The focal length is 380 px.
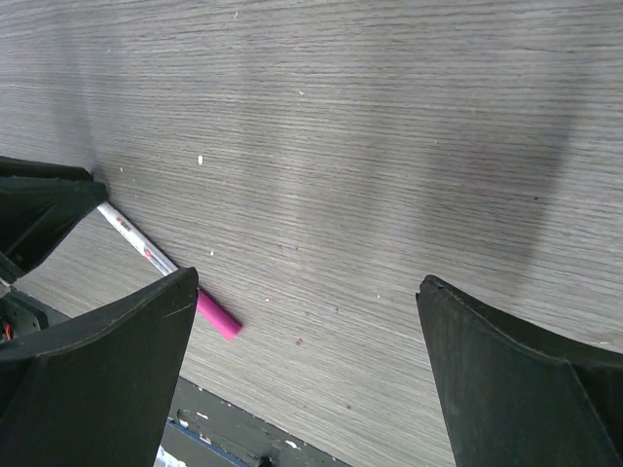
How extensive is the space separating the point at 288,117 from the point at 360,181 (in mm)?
50

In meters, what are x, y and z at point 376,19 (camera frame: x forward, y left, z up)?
(0.161, -0.027, 0.091)

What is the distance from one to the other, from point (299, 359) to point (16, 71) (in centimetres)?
31.4

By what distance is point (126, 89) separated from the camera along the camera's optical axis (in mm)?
247

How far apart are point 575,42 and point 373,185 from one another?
9.3 cm

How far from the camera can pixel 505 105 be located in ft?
0.483

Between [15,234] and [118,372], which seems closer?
[118,372]

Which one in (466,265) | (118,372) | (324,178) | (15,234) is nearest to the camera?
(118,372)

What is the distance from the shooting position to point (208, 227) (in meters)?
0.249

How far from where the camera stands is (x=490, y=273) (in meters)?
0.171

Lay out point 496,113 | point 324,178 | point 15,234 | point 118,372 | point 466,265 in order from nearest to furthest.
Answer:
point 118,372 → point 496,113 → point 466,265 → point 324,178 → point 15,234

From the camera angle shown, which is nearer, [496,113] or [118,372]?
[118,372]

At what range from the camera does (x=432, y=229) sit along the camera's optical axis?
0.580ft

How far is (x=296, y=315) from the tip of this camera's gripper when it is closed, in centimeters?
9.2

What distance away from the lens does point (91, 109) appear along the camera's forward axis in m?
0.269

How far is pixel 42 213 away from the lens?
0.802 feet

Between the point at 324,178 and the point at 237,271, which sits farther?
the point at 237,271

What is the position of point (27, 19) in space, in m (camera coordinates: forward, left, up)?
(0.273, 0.206, 0.154)

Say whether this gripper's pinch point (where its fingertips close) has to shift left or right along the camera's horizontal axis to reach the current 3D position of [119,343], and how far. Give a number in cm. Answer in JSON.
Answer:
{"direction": "left", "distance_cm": 4.3}

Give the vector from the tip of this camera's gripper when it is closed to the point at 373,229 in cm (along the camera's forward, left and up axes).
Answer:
(4.2, -3.3, 2.0)

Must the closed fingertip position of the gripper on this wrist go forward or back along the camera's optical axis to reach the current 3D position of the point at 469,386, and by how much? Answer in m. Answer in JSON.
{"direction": "back", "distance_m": 0.050}

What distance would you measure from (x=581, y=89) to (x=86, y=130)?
30.2 centimetres

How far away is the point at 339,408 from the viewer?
0.795 ft

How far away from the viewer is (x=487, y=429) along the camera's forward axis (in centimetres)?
8.9

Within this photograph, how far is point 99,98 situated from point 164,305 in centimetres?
21.1

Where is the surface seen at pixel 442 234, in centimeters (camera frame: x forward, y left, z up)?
(17.5, -6.0, -0.1)

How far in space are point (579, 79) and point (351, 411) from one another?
20.8cm
